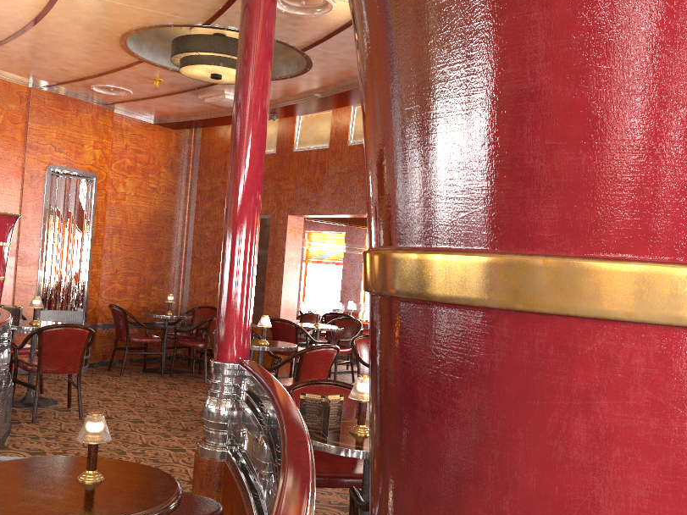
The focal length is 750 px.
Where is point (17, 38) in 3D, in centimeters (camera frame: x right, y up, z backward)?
(-283, 190, -647)

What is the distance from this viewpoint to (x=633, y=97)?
10.2 inches

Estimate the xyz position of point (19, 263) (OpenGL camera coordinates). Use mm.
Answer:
(-3549, -60, -8143)

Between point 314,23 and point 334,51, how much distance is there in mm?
679

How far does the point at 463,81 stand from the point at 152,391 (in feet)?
25.9

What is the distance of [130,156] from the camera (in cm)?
953

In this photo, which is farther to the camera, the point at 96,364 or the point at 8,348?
the point at 96,364

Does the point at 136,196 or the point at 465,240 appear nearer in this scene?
the point at 465,240

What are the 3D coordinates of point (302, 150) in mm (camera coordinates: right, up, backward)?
(-497, 1305, -9167)

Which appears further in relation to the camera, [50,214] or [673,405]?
[50,214]

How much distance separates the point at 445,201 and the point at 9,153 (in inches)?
337

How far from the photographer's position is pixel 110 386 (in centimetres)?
788

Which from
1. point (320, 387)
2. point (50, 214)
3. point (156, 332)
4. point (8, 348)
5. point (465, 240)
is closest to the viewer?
point (465, 240)

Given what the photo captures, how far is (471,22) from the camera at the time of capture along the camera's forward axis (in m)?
0.29

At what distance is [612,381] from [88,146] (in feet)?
30.1

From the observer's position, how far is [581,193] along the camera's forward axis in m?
0.27

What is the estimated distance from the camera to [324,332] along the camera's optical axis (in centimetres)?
1001

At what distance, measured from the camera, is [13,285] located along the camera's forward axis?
8117mm

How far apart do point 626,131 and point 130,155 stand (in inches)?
384

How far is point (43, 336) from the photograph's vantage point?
598 cm

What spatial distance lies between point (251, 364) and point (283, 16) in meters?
2.68

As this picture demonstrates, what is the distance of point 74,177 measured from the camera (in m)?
8.87

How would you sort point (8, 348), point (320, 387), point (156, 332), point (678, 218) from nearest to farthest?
1. point (678, 218)
2. point (320, 387)
3. point (8, 348)
4. point (156, 332)
